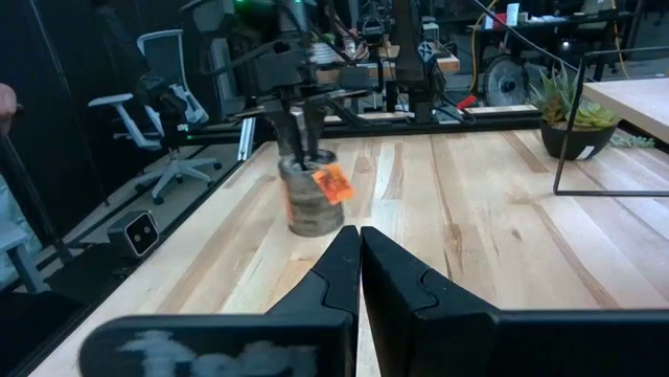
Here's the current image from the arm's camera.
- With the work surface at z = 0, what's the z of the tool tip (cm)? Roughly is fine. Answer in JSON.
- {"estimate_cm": 18}
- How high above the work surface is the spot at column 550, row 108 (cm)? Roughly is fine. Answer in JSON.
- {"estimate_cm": 8}
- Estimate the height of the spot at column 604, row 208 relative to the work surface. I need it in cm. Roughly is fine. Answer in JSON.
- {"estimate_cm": 0}
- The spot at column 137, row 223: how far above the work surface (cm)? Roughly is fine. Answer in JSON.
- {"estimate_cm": 5}
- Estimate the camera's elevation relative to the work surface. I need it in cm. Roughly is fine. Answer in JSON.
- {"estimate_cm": 25}
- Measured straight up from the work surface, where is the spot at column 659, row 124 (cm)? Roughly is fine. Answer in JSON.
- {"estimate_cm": 15}
